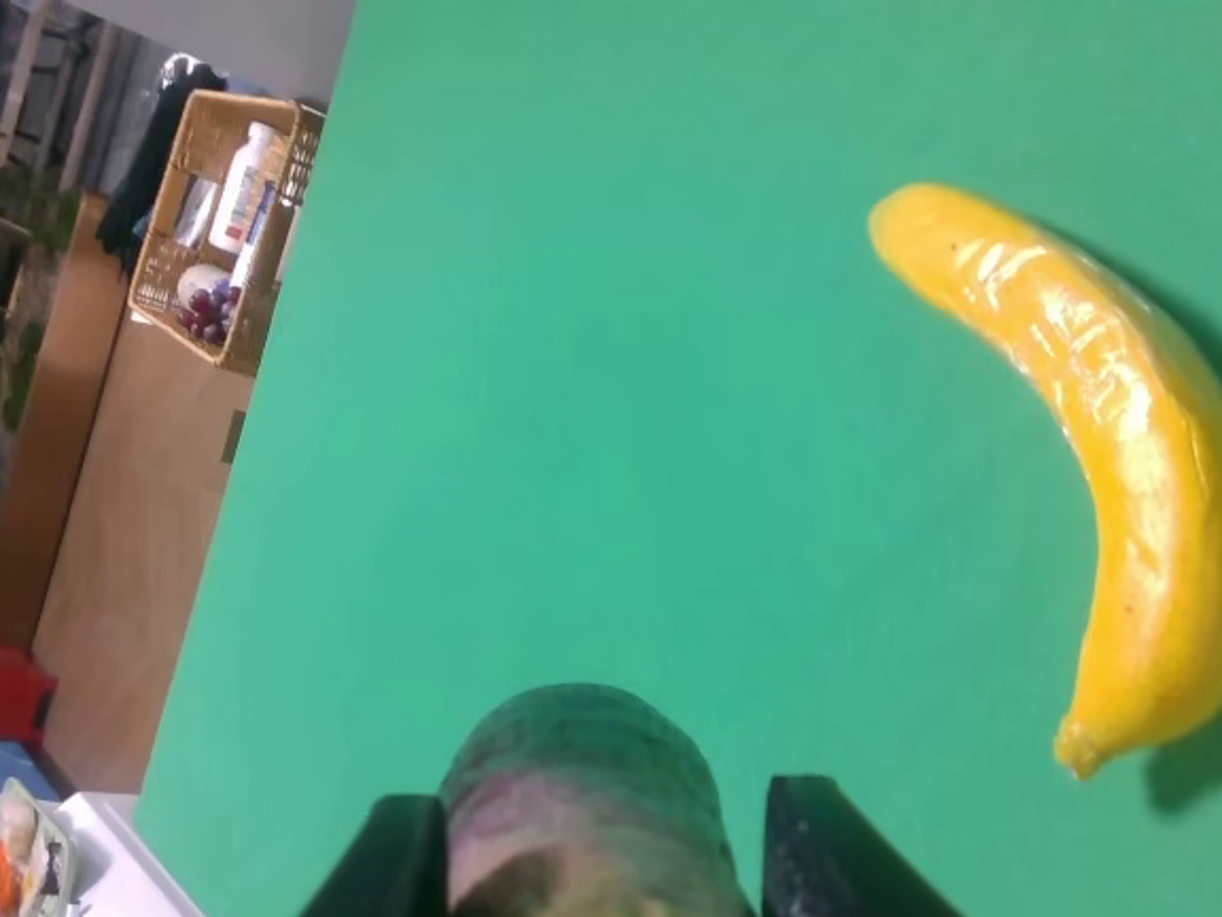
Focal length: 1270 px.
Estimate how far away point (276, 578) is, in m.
0.67
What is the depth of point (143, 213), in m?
1.27
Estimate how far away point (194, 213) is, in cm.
115.0
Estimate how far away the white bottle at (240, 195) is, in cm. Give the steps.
Actual span ≈ 10.7 cm
Edges: (222, 248), (265, 126)
Span in the image = √((265 − 222)² + (248 − 126)²) = 129 px
Distance from the camera = focal length × actual span ÷ span in the image = 1270 × 10.7 ÷ 129 = 105.3 cm
